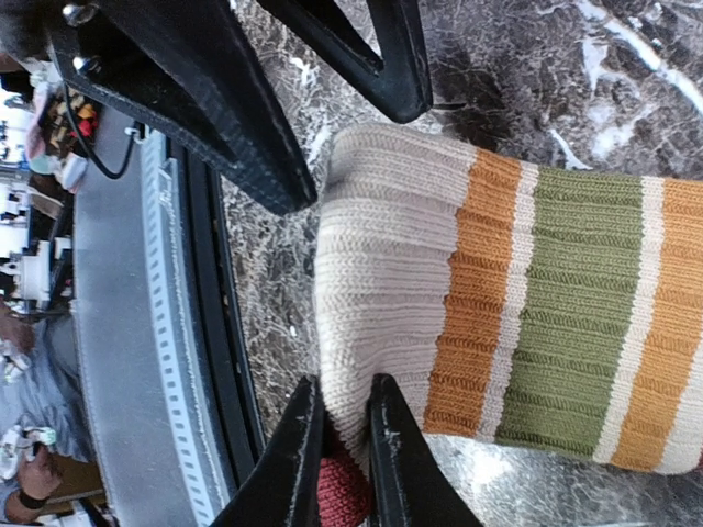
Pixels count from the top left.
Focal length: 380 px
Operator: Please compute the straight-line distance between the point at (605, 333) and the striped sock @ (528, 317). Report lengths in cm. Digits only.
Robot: 2.2
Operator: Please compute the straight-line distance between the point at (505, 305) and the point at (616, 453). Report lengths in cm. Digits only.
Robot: 5.7
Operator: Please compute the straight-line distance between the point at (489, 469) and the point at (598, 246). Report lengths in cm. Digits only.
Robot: 8.4
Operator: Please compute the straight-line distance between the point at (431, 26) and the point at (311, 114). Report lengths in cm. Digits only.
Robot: 7.2
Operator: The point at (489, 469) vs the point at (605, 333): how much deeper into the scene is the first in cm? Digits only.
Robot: 3.1
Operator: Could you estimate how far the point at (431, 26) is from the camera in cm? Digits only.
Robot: 13.2
